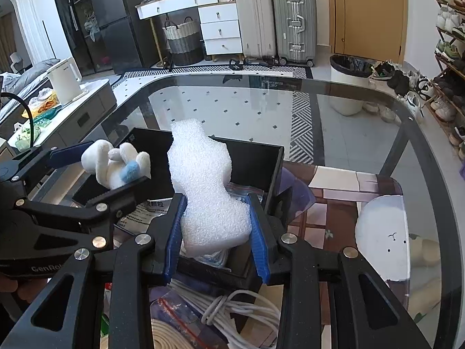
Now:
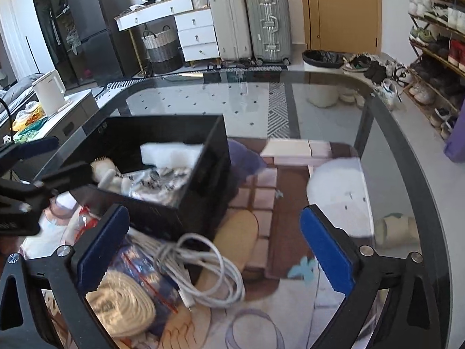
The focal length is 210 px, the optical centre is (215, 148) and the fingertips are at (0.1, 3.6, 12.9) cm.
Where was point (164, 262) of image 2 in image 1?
[213, 317]
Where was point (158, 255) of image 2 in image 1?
[210, 312]
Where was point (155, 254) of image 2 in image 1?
[206, 310]
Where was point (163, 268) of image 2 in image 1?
[211, 321]
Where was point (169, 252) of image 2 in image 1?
[220, 307]
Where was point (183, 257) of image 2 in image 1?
[233, 310]
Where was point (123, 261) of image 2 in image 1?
[157, 304]
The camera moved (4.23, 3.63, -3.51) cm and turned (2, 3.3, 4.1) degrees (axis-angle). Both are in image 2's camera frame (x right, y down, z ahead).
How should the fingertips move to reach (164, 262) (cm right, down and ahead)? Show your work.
Same point in image 1: (213, 317)
Lens distortion: too large to triangulate
Depth by eye ~ 14.7 cm
Right of the camera ~ -4.1 cm
Down from the camera ~ 9.2 cm
Offset = (right, down, depth) - fingertips = (-4.1, 9.2, 14.7) - (0.1, 3.6, 12.9) = (-4.2, 5.6, 1.8) cm
Is that point where the fingertips would close? no
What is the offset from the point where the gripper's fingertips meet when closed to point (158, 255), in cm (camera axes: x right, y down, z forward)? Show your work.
Same point in image 1: (210, 312)
Lens distortion: too large to triangulate
Depth by eye ~ 14.6 cm
Right of the camera ~ -4.5 cm
Down from the camera ~ 8.5 cm
Offset = (right, down, depth) - fingertips = (-4.5, 8.5, 14.6) - (0.1, 3.6, 12.9) = (-4.6, 4.9, 1.7) cm
Is that point where the fingertips would close? no
